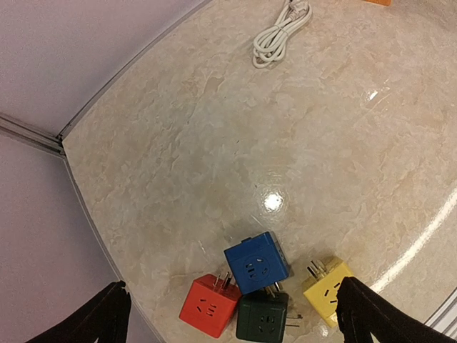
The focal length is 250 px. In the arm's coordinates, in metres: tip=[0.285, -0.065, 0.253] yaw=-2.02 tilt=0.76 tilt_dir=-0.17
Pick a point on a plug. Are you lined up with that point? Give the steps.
Plug: at (211, 300)
Spot straight below the gripper: (275, 258)
Error right in the image ≈ -0.077 m
Error up in the image ≈ -0.050 m
Image right, in the arm's axes = (cos(yaw), sin(yaw)) = (cos(-2.02), sin(-2.02)) = (-0.434, -0.901)
Image up, in the arm's axes = (-sin(yaw), cos(yaw)) = (0.901, -0.434)
Move = error right × image right + error up × image up = -0.077 × (-0.434, -0.901) + (-0.050) × (0.901, -0.434) = (-0.012, 0.091) m
Target = tip + move = (0.285, -0.065) + (-0.012, 0.091) = (0.273, 0.026) m
Length of the move = √((-0.012)² + 0.091²) = 0.092 m
Lined up (within 0.02 m)? 0.092 ≥ 0.02, so no
